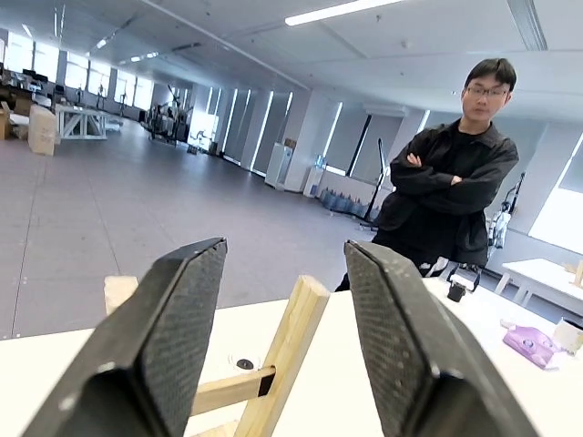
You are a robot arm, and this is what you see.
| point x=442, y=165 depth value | 116.8 centimetres |
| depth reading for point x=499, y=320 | 103.6 centimetres |
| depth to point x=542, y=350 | 79.9 centimetres |
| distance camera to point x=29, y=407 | 29.7 centimetres |
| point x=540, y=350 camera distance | 80.2 centimetres |
